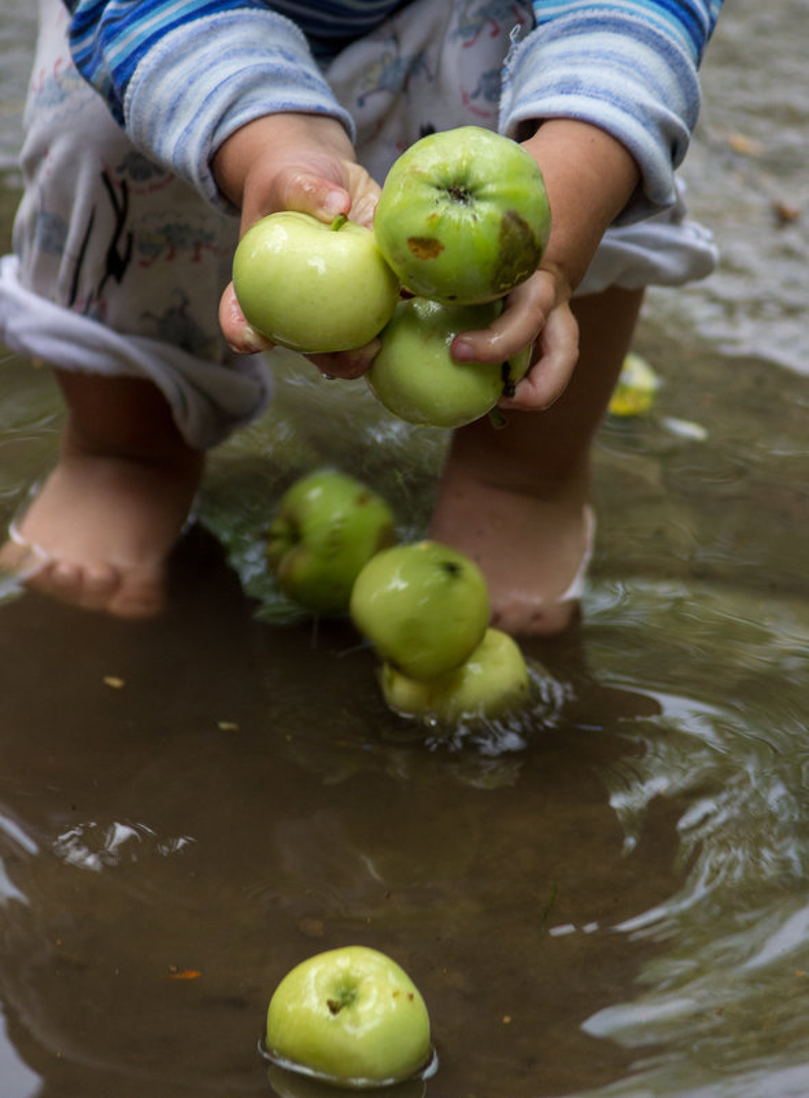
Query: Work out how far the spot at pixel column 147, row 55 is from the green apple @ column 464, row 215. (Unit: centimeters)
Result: 23.5 cm
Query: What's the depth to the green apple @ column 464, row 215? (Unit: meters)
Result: 0.705 m
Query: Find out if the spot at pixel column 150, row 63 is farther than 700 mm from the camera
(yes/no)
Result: yes
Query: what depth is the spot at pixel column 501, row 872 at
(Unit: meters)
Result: 0.839 m
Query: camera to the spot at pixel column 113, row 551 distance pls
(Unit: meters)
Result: 1.029 m
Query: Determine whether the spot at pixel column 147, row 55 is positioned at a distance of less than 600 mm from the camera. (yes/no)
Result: no
